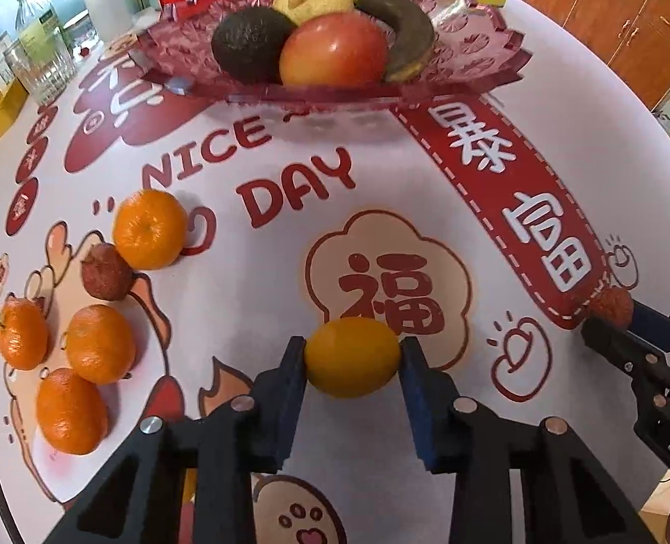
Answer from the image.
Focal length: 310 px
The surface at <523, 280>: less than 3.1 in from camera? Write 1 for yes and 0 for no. 0
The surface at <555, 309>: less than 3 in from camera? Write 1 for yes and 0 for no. 0
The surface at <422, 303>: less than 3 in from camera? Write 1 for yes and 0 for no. 0
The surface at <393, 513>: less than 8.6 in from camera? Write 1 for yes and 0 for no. 1
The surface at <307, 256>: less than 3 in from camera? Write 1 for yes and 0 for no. 0
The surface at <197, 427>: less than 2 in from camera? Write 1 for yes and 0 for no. 0
